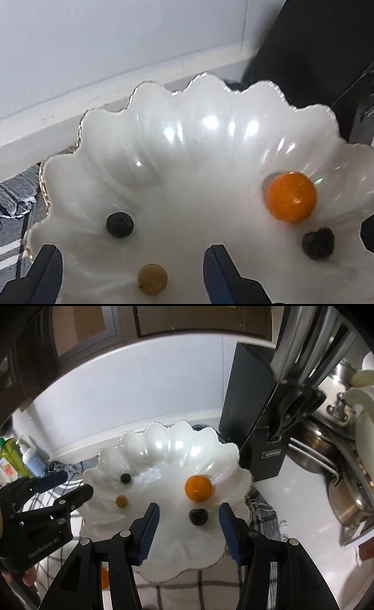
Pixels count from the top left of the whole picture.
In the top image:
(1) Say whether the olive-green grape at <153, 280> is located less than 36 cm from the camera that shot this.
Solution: yes
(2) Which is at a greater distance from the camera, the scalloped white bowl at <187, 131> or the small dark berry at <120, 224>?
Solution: Looks like the scalloped white bowl.
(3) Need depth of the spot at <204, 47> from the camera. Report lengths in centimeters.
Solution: It's roughly 36.6 cm from the lens.
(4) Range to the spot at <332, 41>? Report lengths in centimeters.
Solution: Its depth is about 25.6 cm.
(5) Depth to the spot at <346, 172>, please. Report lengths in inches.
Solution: Maybe 10.4 in.
